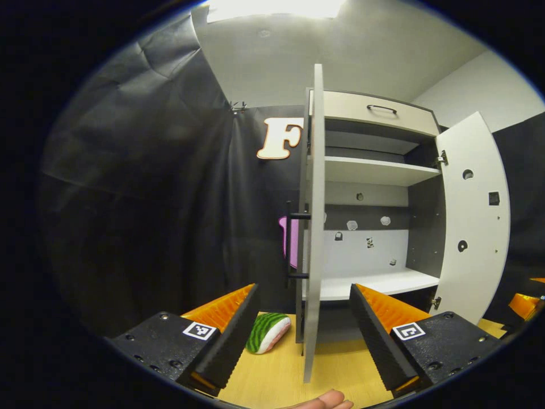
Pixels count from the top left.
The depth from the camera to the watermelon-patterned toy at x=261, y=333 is 485 millimeters.
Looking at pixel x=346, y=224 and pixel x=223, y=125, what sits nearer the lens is pixel x=346, y=224.
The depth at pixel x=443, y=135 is 333 millimeters.
